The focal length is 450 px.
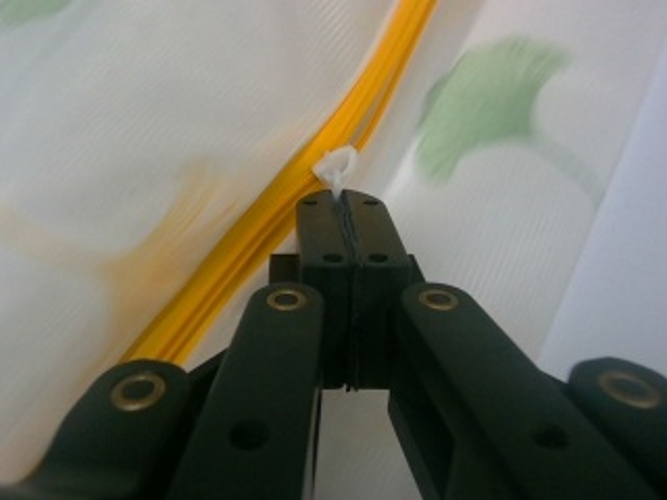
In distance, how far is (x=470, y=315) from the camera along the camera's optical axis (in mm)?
69

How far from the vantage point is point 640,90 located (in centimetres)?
15.4

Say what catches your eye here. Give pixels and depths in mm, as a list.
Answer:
- orange zipper (284, 205): 121 mm

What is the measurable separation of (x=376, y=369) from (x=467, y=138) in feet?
0.270

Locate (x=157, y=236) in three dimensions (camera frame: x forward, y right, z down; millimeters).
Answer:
(109, -43, -3)

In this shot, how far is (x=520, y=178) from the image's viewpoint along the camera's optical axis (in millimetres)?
134

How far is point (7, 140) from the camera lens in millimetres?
123

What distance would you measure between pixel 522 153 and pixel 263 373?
0.111 meters

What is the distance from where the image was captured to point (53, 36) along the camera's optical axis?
0.438ft

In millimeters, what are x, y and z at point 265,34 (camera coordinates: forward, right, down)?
(132, -20, -63)

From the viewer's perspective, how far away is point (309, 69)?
5.17 inches

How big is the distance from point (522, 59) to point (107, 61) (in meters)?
0.126

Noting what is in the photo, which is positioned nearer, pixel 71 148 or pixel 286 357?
pixel 286 357

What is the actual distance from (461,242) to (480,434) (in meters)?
0.078

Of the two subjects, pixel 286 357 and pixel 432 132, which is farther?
pixel 432 132

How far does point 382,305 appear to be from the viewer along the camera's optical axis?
8.1 cm

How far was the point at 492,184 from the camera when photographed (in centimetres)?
13.1
